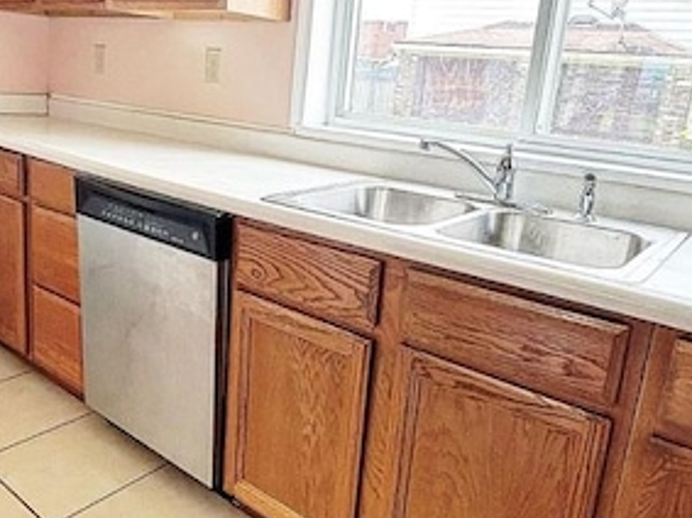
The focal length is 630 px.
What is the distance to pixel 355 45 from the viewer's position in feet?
6.72

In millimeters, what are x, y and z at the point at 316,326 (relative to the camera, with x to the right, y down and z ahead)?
(-73, 145, 1380)

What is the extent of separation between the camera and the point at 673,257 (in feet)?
4.06

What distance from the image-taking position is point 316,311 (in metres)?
1.38

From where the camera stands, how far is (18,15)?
2.70m

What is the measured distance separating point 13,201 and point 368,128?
124 centimetres

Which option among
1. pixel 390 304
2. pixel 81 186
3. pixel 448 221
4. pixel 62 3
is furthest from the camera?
pixel 62 3

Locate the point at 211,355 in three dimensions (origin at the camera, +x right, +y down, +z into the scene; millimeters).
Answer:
(-350, 241, 1571)

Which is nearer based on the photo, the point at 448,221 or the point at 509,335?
the point at 509,335

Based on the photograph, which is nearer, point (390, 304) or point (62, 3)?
point (390, 304)

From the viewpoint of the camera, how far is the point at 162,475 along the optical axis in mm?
1822

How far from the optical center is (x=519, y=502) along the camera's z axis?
1.18 metres

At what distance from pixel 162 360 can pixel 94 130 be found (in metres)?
1.25

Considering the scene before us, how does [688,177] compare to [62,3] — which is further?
[62,3]

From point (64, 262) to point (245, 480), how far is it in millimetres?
916

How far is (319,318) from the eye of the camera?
1.38m

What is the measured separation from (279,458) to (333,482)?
16 cm

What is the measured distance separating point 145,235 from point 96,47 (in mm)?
1451

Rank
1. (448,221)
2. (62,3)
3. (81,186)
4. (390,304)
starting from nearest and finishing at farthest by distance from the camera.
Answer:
(390,304)
(448,221)
(81,186)
(62,3)

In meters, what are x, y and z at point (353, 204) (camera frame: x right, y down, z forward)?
(0.01, -0.16, 1.75)

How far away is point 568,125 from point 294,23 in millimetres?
916

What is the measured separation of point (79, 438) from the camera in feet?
6.32

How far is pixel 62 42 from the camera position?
2.78 metres
